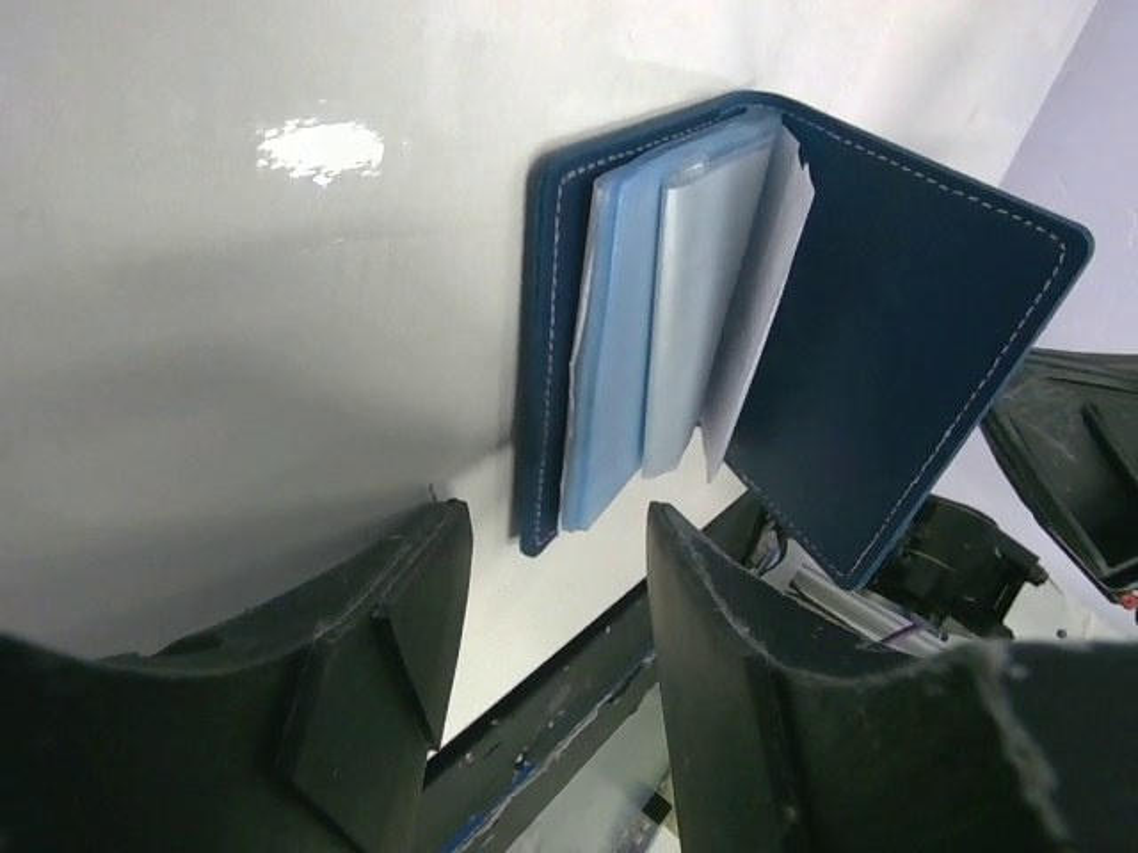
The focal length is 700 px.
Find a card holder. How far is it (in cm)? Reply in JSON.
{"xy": [927, 276], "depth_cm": 14.9}
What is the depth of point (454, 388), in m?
0.132
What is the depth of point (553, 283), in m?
0.130
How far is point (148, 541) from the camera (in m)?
0.095
